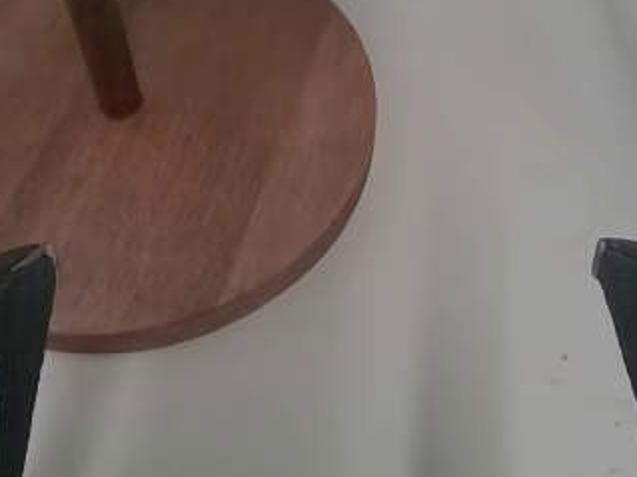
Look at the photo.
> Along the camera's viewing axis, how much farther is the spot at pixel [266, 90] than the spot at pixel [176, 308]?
roughly 1.4 inches
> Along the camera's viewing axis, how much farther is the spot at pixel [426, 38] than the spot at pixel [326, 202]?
roughly 1.6 inches
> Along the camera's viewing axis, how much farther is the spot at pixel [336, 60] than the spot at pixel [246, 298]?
roughly 1.4 inches
